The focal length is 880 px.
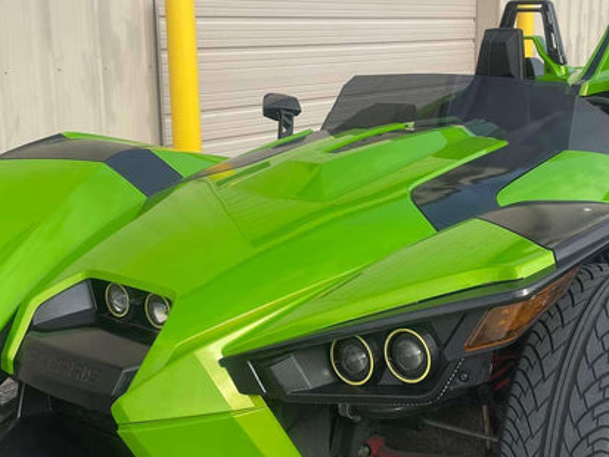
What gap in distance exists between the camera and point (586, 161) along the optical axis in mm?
2584

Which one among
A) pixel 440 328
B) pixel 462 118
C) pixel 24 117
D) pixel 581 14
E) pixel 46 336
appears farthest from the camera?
pixel 581 14

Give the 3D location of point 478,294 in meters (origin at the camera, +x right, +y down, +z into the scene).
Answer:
(0.33, 0.12, 1.64)

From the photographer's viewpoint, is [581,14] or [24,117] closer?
[24,117]

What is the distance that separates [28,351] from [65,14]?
12.7 feet

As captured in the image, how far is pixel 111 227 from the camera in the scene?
2.57m

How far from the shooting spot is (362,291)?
1740 mm

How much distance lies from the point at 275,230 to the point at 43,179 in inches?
38.4

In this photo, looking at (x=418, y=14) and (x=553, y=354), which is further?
(x=418, y=14)

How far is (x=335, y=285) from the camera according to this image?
185 cm

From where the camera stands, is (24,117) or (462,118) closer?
(462,118)

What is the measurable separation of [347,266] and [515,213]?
0.41m

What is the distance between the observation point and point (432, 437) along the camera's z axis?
8.72 feet

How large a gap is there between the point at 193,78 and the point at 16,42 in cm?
104

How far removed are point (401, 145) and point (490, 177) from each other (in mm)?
375

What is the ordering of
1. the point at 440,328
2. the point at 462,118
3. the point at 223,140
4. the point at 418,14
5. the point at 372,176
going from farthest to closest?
1. the point at 418,14
2. the point at 223,140
3. the point at 462,118
4. the point at 372,176
5. the point at 440,328

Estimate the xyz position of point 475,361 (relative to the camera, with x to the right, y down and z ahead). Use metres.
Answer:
(0.33, 0.26, 1.69)

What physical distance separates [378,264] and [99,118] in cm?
427

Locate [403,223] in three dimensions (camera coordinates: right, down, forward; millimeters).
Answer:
(239, -12, 2125)

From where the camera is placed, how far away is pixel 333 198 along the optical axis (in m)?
2.33

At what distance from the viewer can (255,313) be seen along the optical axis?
182cm

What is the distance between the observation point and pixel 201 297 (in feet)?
6.33

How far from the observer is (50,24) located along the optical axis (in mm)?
5435
